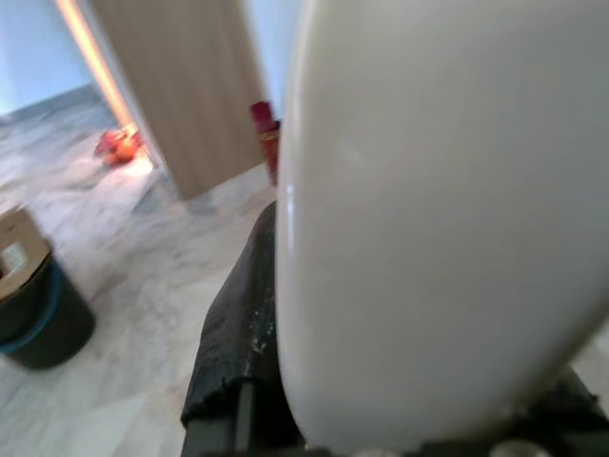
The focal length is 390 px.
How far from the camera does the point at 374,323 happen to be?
6.7 cm

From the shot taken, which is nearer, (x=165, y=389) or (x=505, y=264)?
(x=505, y=264)

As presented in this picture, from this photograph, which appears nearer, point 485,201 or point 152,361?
point 485,201

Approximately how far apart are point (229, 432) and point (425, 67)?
0.234 ft

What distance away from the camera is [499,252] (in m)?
0.061

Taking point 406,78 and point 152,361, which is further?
point 152,361

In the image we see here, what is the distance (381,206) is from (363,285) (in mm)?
14

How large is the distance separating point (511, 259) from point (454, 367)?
0.066 feet

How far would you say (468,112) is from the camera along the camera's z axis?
0.062m

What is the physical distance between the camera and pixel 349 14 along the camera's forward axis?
66 mm

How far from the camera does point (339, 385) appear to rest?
0.067 metres

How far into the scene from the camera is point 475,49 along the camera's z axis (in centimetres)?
6.0

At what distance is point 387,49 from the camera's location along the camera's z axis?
0.063 meters

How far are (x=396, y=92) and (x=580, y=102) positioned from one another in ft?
0.089

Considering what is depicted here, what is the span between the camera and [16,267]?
0.991 meters

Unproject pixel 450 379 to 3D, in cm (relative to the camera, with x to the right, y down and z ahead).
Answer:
(2.5, 2.6, 6.4)

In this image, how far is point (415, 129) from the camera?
6.2 centimetres

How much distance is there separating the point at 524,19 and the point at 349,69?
1.06 inches

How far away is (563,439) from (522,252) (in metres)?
0.030

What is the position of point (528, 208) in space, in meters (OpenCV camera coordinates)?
(0.035, -0.003, 0.060)

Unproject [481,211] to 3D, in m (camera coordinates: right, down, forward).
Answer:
(0.028, -0.002, 0.061)
